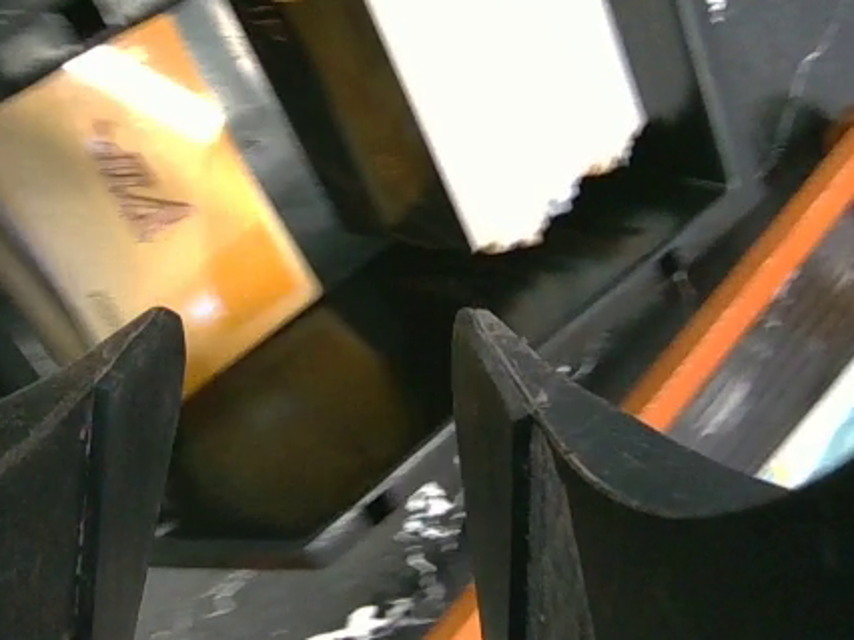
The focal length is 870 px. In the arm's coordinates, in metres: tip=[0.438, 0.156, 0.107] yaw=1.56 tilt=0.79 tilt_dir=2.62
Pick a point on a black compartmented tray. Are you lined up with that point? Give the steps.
Black compartmented tray: at (584, 293)
Going straight down, the gripper lands at: (175, 232)
Error right in the image ≈ 0.079 m
Error up in the image ≈ -0.011 m
Image right, in the arm's axes = (cos(yaw), sin(yaw)) = (cos(1.56), sin(1.56)) = (0.011, 1.000)
Image up, in the arm's axes = (-sin(yaw), cos(yaw)) = (-1.000, 0.011)
Move = error right × image right + error up × image up = 0.079 × (0.011, 1.000) + (-0.011) × (-1.000, 0.011) = (0.012, 0.079) m
New position = tip + move = (0.438, 0.156) + (0.012, 0.079) = (0.450, 0.235) m
Distance to move = √(0.012² + 0.079²) = 0.080 m
Lined up (within 0.02 m)? 0.080 ≥ 0.02, so no
